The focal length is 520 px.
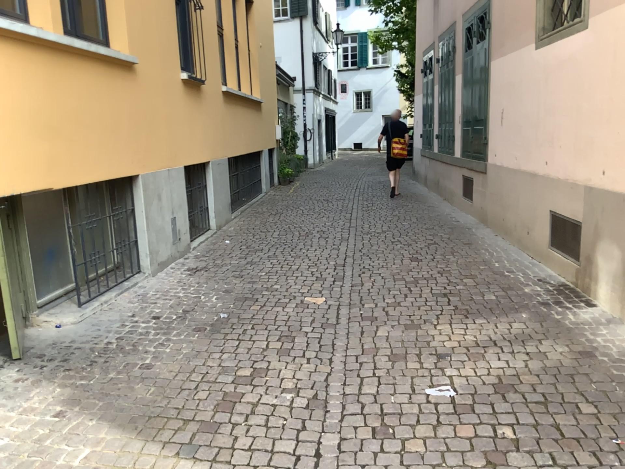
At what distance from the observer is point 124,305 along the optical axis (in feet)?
14.3

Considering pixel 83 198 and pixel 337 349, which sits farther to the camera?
pixel 83 198

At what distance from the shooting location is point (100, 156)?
427cm

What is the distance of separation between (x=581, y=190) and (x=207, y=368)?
3278 mm

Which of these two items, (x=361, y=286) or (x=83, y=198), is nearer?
(x=83, y=198)

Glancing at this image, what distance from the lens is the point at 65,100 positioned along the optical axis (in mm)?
3811

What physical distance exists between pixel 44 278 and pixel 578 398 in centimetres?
377

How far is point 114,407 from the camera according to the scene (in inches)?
109

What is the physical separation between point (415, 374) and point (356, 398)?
44cm

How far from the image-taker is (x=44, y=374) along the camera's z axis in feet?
10.4

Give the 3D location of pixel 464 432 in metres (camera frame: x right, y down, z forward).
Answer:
(0.76, 0.95, 2.50)

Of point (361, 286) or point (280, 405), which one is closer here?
point (280, 405)

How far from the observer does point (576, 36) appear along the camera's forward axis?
4.27 m

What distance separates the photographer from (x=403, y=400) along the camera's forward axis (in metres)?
2.82

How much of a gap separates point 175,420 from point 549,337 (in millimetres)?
2448

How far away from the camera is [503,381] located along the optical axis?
2.94 m

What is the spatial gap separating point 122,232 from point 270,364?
2290 mm

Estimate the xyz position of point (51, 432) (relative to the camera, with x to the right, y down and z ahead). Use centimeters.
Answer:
(-126, 97, 255)

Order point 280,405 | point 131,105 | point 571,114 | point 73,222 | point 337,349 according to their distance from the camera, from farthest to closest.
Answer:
point 131,105
point 571,114
point 73,222
point 337,349
point 280,405

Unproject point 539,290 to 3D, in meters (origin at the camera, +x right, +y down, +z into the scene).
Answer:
(1.97, 0.47, 4.39)

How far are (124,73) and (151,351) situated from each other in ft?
8.51

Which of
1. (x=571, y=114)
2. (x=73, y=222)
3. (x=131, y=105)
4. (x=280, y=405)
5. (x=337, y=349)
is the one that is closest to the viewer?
(x=280, y=405)

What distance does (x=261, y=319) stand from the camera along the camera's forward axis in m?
4.05
